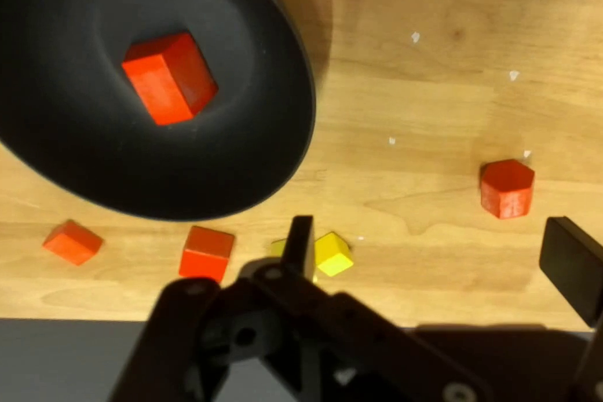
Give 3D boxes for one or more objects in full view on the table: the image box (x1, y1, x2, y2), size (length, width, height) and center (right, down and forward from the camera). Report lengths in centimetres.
- red hexagonal block: [480, 159, 535, 219], [3.7, 2.7, 3.7], [15.1, -1.3, 30.4] cm

